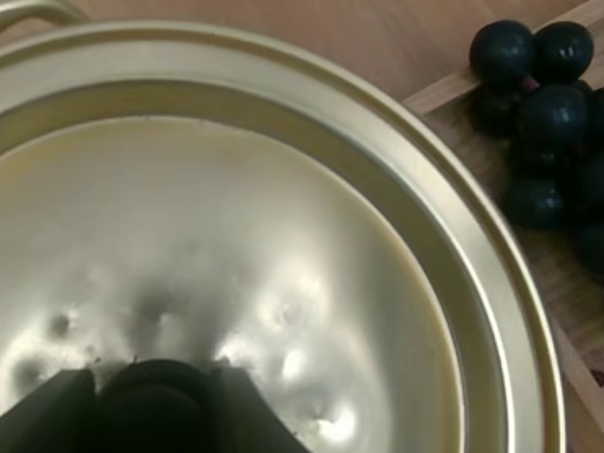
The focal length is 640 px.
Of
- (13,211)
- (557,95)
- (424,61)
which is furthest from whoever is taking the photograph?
(424,61)

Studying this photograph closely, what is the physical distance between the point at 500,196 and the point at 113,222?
14.8 cm

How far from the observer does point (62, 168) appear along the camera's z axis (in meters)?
0.144

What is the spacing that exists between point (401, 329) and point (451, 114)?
0.358 feet

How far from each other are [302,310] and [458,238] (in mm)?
41

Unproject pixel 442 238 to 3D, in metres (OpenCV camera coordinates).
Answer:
(0.033, 0.003, 0.155)

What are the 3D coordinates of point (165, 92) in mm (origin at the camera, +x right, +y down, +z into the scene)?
(-33, -32, 149)

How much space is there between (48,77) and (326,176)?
69 mm

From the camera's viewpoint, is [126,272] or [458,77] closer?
[126,272]

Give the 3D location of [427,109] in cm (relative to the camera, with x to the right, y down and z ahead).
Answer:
(4.2, -4.0, 22.5)

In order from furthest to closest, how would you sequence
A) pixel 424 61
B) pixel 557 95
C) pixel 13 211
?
pixel 424 61, pixel 557 95, pixel 13 211

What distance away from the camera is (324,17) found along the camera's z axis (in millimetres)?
254

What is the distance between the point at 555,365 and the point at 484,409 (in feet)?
0.067

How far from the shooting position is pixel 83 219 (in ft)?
0.469

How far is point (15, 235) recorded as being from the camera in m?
0.140

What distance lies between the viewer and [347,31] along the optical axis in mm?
255

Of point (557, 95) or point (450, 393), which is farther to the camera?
point (557, 95)

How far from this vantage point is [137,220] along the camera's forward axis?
5.72 inches

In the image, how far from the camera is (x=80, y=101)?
0.475ft

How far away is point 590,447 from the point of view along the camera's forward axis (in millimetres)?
222

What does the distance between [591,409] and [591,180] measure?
74mm

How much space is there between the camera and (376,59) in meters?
0.255

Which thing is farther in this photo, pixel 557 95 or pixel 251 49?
pixel 557 95
